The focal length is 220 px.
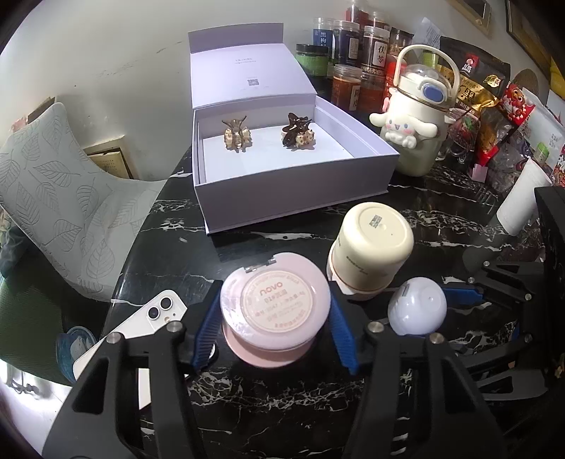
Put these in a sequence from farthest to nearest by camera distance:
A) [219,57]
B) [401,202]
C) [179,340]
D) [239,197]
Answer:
[219,57] > [401,202] > [239,197] > [179,340]

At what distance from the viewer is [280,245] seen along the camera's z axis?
20.2 cm

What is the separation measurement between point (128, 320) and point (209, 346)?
0.115 metres

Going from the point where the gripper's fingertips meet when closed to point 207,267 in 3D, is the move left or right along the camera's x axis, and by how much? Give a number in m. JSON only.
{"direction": "left", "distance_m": 0.062}

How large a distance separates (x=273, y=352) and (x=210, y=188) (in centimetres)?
13.3

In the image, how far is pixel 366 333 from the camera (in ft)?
0.236

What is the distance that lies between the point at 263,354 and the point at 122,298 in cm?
15.5

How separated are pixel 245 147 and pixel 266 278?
25.6 cm

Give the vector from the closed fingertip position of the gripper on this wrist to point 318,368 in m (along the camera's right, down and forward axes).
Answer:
(0.031, 0.068, 0.000)

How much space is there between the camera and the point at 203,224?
21.9cm

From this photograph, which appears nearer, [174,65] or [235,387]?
[235,387]

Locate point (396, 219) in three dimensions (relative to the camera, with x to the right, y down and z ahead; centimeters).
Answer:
(8.4, -0.5, 13.5)

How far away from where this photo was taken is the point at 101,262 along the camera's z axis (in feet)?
1.560

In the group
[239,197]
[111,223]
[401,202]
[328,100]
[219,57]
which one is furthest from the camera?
[111,223]

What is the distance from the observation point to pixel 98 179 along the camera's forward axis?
22.94 inches

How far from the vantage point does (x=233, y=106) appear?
1.047 feet

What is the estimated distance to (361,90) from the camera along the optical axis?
0.382m

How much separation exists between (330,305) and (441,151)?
428 mm

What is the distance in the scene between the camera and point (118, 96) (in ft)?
1.642

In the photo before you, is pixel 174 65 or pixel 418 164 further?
pixel 174 65

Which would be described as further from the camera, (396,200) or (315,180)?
(396,200)

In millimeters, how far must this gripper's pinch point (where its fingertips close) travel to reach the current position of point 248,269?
26

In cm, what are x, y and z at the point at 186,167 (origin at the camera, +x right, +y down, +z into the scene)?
(-13.0, -8.6, 29.0)

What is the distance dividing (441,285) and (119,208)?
85.8 centimetres

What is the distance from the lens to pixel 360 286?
14.3 cm

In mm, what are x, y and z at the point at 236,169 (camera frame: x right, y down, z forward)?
(-52, -75, 276)

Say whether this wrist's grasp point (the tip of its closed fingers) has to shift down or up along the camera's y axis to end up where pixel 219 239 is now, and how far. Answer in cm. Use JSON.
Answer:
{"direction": "up", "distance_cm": 2.2}
